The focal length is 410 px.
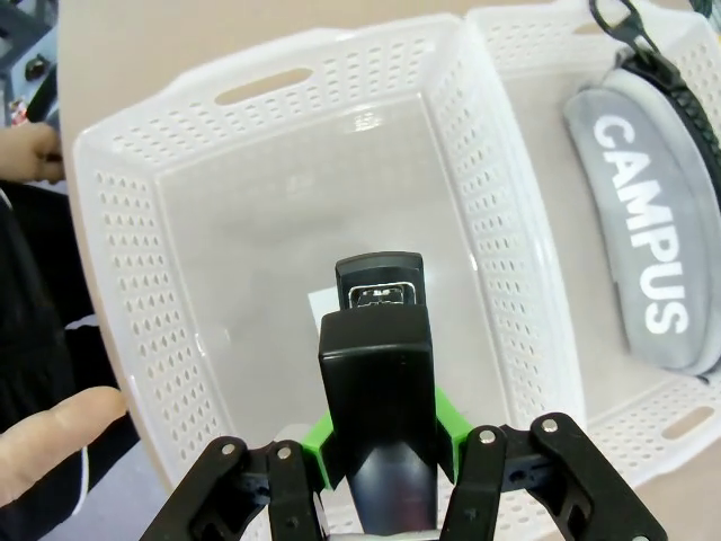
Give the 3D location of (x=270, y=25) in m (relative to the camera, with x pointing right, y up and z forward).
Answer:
(-0.063, 0.174, 0.242)

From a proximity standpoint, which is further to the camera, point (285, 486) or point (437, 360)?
point (437, 360)

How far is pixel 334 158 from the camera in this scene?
24.6 cm

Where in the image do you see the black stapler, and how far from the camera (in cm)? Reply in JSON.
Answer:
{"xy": [377, 373], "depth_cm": 11.1}

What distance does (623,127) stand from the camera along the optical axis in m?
0.204

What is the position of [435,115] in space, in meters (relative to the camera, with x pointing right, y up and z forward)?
(0.047, 0.103, 0.245)

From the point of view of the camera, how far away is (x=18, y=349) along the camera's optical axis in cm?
24.4

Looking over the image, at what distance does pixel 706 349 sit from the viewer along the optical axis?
0.186 m

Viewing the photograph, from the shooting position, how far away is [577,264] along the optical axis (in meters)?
0.256

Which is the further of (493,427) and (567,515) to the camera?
(493,427)

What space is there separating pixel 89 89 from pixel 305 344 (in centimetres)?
25.2

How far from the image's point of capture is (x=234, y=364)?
0.813 ft

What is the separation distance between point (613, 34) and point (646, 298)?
172 millimetres

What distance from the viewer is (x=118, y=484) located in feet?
3.840

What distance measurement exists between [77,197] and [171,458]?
0.195m

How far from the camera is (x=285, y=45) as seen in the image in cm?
17.1

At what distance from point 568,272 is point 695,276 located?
91mm

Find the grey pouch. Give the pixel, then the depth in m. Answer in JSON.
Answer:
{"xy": [651, 225], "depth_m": 0.218}

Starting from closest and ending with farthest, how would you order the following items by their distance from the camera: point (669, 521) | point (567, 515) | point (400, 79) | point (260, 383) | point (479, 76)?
point (567, 515) → point (479, 76) → point (400, 79) → point (260, 383) → point (669, 521)
